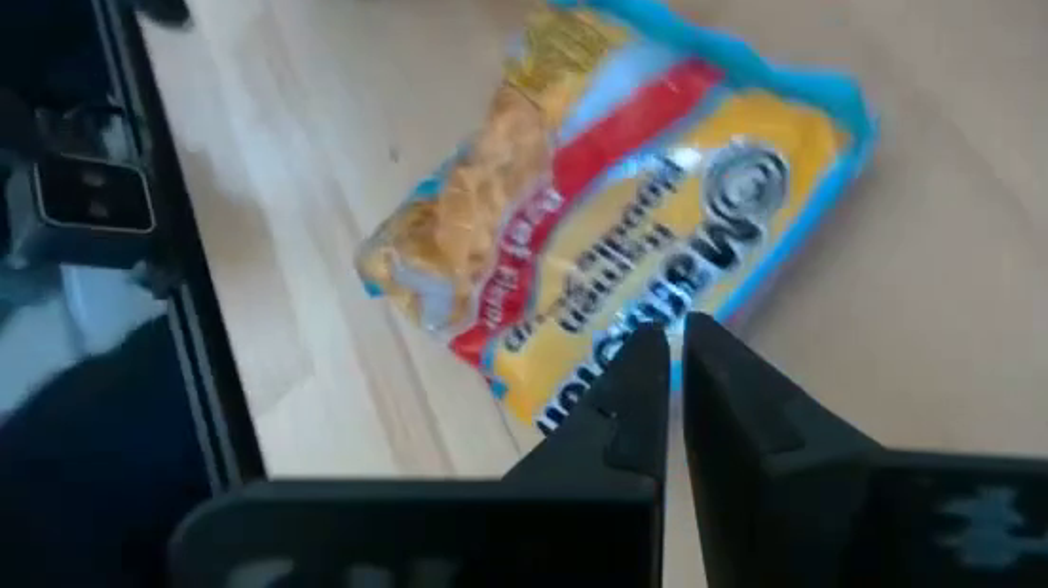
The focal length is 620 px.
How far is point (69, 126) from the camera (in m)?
0.30
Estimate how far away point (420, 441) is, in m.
0.20
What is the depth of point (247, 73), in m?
0.29
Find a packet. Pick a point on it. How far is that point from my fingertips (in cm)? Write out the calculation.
Where the fingertips would meet: pixel (668, 353), depth: about 10.9 cm
Packet: pixel (655, 167), depth: about 14.2 cm
Ahead = object depth - fingertip depth = 14.2 - 10.9 = 3.3 cm
Right of the fingertips: about 0.0 cm
Down from the fingertips: about -3.7 cm
Total distance = sqrt(ahead^2 + right^2 + down^2) = sqrt(3.3^2 + 0.0^2 + (-3.7)^2) = 5.0 cm
